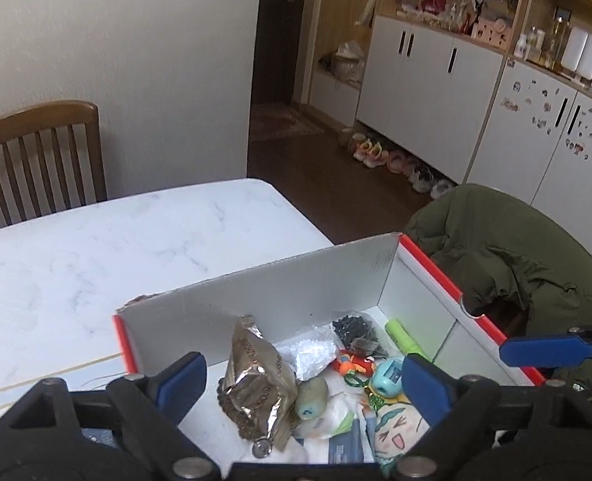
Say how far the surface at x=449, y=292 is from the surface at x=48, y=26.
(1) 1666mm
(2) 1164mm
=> (2)
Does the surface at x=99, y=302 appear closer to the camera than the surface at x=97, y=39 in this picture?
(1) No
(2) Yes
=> (2)
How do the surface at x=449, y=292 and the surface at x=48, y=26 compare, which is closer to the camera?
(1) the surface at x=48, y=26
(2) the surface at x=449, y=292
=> (2)
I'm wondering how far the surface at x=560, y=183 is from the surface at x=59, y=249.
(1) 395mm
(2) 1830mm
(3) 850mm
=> (2)
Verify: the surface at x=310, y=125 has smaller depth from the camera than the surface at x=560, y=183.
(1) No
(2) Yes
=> (1)
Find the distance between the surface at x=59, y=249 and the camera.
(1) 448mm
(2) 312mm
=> (1)
